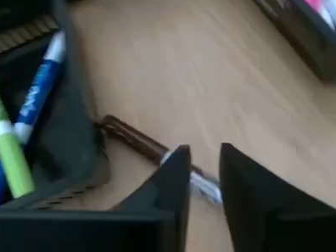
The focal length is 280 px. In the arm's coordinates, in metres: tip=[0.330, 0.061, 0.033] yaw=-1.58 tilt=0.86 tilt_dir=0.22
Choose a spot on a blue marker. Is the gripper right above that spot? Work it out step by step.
Blue marker: pixel (21, 123)
Where the gripper would land: (214, 175)
Error right in the image ≈ -0.118 m
Error up in the image ≈ 0.036 m
Image right, in the arm's axes = (cos(yaw), sin(yaw)) = (cos(-1.58), sin(-1.58)) = (-0.009, -1.000)
Image up, in the arm's axes = (-sin(yaw), cos(yaw)) = (1.000, -0.009)
Move = error right · image right + error up · image up = -0.118 · (-0.009, -1.000) + 0.036 · (1.000, -0.009) = (0.037, 0.118) m
Target = tip + move = (0.330, 0.061) + (0.037, 0.118) = (0.367, 0.179) m
Length of the move = √(0.037² + 0.118²) = 0.124 m
Lined up (within 0.02 m)? 0.124 ≥ 0.02, so no
